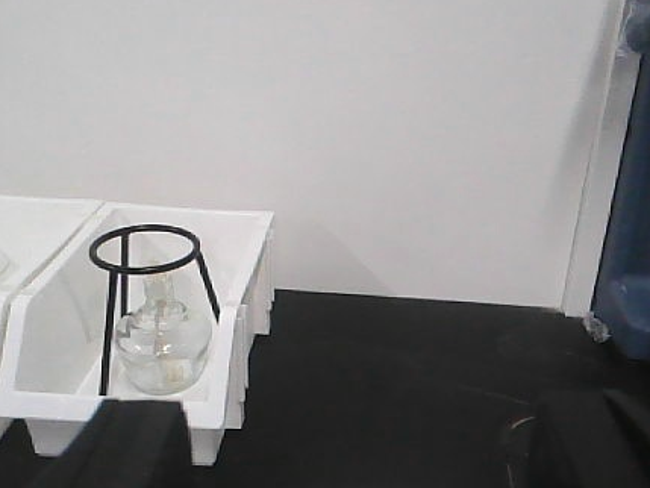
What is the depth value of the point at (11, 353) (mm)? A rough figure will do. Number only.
517
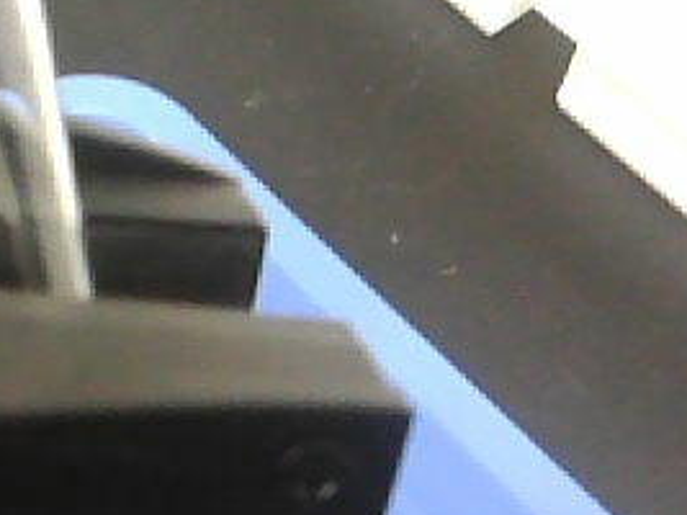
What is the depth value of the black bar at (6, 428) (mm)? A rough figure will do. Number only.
74
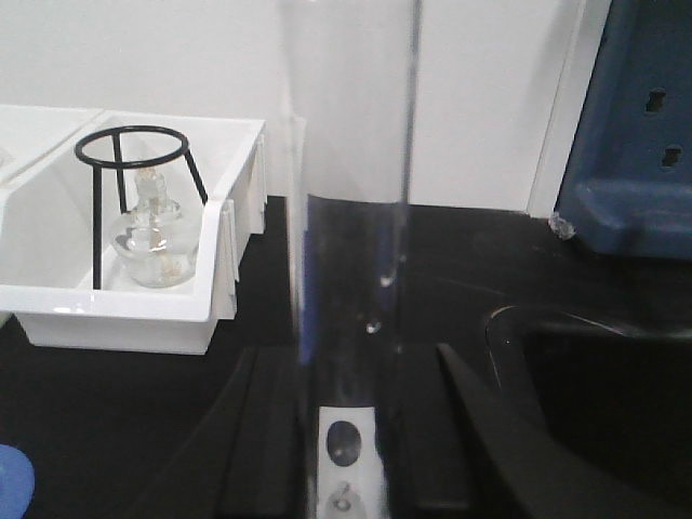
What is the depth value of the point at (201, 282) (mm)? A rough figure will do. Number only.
353
